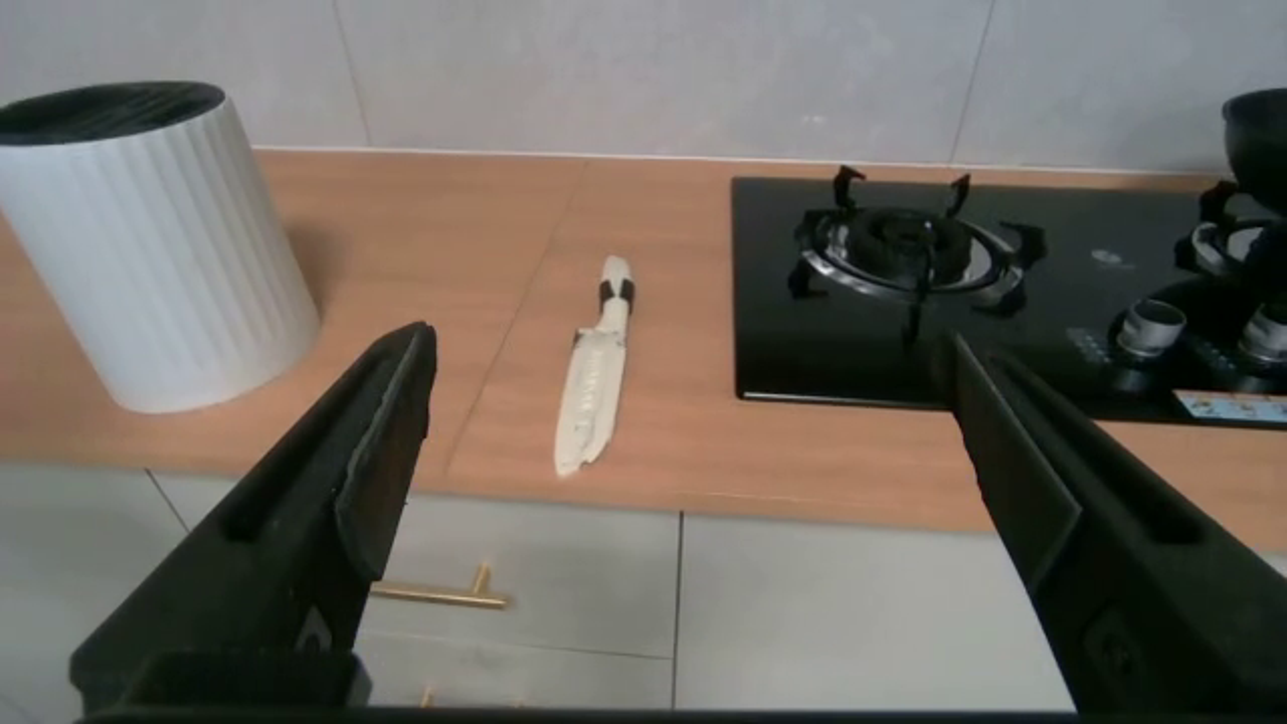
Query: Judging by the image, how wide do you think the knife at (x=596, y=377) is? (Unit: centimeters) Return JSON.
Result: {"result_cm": 3.6}
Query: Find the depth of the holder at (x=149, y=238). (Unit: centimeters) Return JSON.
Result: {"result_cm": 41.2}
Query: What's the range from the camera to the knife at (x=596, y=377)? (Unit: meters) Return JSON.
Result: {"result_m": 0.448}
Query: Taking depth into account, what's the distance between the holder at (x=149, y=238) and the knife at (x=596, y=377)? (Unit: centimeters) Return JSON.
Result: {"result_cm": 29.6}
